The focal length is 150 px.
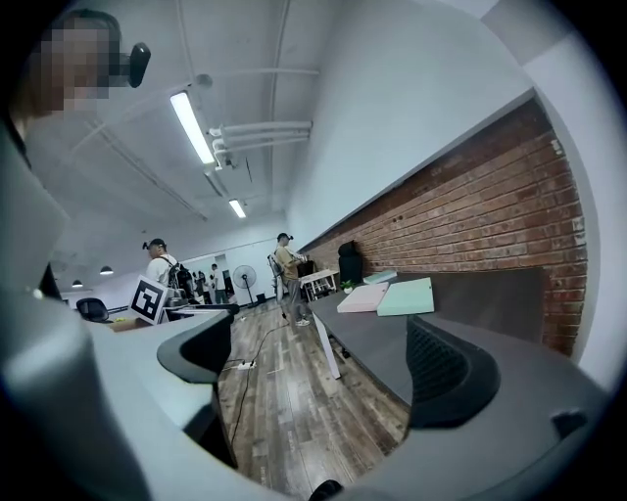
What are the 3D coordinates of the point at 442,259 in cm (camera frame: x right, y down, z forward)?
(82.9, 9.0, 78.2)

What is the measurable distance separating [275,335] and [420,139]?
9.675ft

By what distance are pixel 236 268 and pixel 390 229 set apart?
502.9cm

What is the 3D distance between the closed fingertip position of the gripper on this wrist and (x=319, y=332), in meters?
1.181

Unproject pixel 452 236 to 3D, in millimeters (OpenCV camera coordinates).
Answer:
(821, -57, 693)

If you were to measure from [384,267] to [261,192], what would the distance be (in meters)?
3.770

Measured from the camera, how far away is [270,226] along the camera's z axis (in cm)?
529.1

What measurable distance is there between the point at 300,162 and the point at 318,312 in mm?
2555

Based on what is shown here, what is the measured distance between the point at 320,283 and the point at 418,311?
6.496ft

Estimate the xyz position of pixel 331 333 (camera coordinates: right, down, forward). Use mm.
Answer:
(78, 393, 607)

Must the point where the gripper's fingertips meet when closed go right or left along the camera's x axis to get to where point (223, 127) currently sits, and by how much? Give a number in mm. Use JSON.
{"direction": "left", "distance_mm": 1051}

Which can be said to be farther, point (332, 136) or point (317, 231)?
point (317, 231)

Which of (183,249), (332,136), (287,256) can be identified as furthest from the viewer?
(183,249)

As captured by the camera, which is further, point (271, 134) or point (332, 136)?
point (271, 134)

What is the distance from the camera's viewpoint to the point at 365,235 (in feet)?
5.048

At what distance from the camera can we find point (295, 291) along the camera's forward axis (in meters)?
2.436

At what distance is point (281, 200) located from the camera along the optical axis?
15.075 feet

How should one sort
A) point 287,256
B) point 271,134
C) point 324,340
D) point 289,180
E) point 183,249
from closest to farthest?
point 324,340, point 271,134, point 287,256, point 289,180, point 183,249

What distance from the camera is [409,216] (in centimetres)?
96.6

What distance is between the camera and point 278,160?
2.717m

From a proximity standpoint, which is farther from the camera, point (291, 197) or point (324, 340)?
point (291, 197)

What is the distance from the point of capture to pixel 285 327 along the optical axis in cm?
249.8

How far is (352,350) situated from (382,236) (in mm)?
1094

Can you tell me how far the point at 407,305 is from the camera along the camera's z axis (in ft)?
1.725

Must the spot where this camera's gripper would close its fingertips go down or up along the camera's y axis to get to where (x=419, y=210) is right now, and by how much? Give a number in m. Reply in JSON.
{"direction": "up", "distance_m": 0.294}

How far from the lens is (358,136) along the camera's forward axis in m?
1.022

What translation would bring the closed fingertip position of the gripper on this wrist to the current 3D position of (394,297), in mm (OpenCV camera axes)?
(395, 200, 538)
